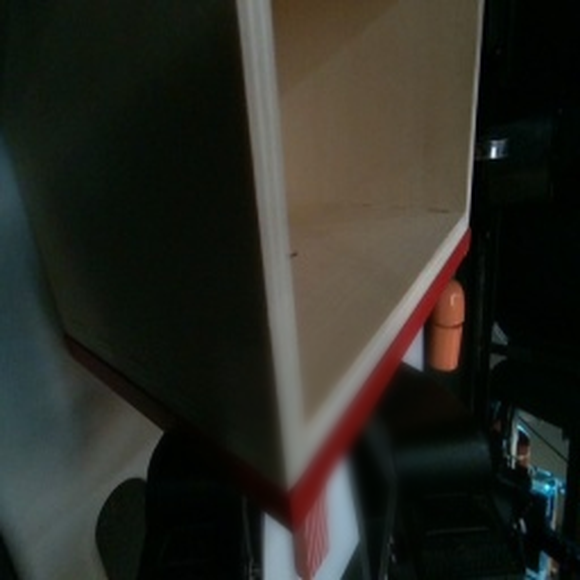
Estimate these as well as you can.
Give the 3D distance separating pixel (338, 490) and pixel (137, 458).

175 millimetres

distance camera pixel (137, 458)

147 millimetres

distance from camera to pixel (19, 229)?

108 millimetres

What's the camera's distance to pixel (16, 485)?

115 millimetres

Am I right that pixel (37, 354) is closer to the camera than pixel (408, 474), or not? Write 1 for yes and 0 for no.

0

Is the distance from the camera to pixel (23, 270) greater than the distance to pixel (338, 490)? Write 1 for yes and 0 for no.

0

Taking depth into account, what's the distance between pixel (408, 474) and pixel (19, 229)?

121 millimetres

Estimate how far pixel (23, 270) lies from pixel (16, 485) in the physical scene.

53 millimetres

